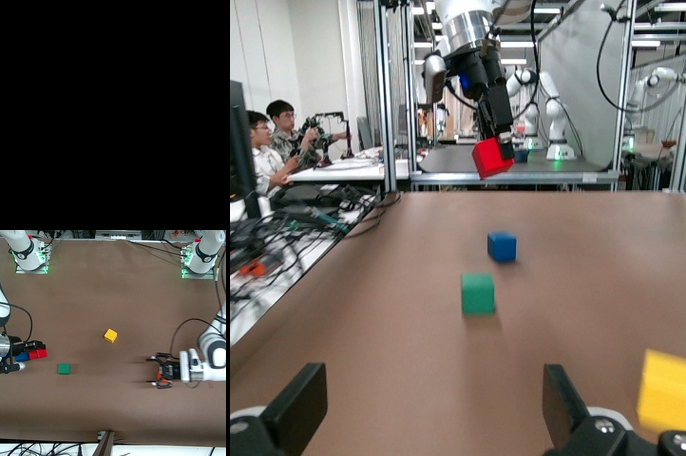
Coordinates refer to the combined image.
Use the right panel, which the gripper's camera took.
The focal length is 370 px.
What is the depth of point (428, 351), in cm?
49.0
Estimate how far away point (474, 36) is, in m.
0.614
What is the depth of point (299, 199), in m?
1.173
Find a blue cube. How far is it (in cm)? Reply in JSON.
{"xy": [501, 247], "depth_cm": 79.3}
